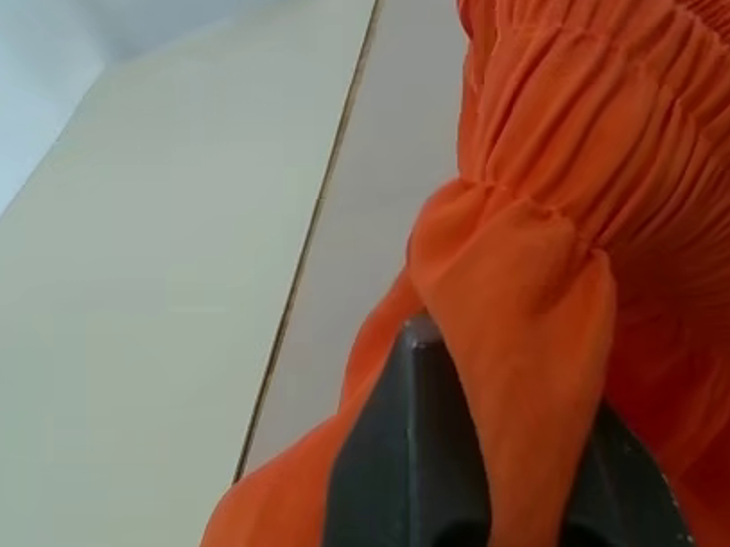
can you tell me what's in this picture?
a close-up of gathered orange cloth draped over dark gripper fingers, with a pale flat surface with a thin dark seam behind it.
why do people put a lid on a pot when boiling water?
it keeps the heat in so the water boils faster.
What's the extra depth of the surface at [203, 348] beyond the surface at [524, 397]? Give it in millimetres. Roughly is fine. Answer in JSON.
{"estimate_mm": 351}
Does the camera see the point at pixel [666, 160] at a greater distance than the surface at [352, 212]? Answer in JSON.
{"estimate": false}
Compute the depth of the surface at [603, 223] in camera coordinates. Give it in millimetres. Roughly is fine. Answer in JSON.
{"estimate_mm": 72}
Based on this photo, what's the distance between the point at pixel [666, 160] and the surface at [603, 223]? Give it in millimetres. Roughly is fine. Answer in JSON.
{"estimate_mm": 9}
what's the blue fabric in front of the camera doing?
the fabric is orange, not blue
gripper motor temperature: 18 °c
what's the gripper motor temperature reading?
18 °c
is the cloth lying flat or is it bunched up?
it's bunched up, with lots of gathers and folds.
